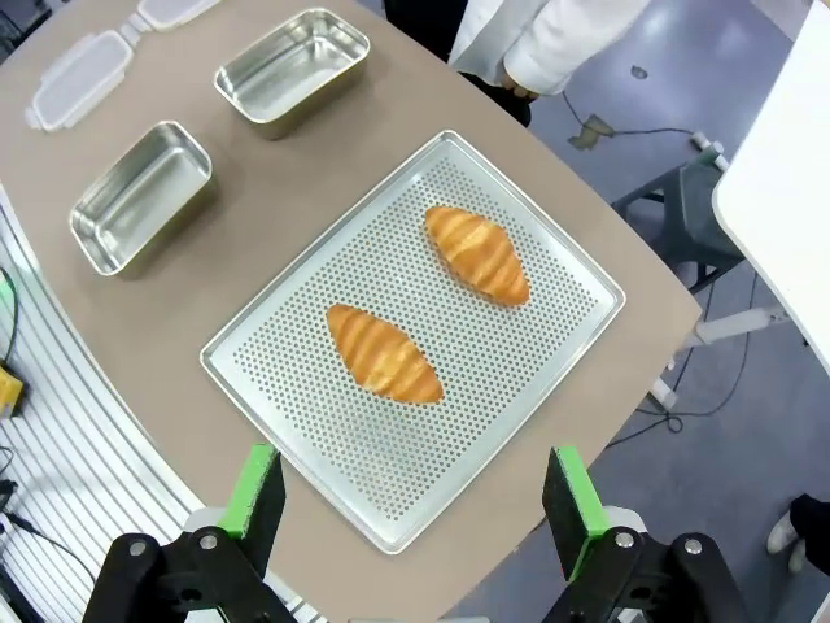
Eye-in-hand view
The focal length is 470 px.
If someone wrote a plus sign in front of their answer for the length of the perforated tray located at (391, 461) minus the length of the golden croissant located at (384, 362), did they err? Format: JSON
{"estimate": "no"}
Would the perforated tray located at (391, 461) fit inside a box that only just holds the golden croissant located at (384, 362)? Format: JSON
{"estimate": "no"}
